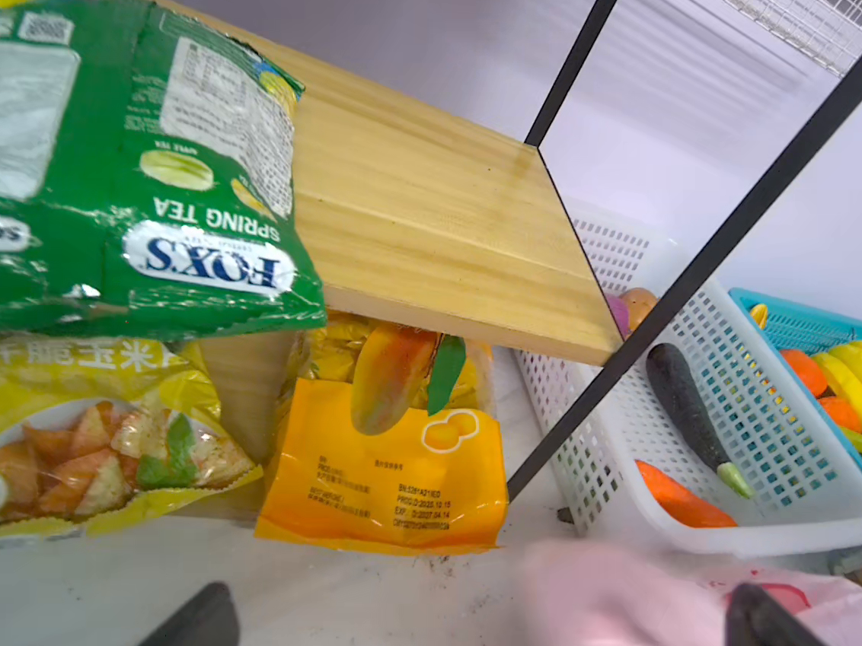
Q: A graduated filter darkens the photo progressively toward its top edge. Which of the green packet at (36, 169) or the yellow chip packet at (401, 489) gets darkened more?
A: the green packet
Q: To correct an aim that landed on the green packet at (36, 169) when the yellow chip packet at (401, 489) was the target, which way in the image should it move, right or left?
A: right
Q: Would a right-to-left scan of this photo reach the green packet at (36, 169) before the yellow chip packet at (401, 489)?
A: no
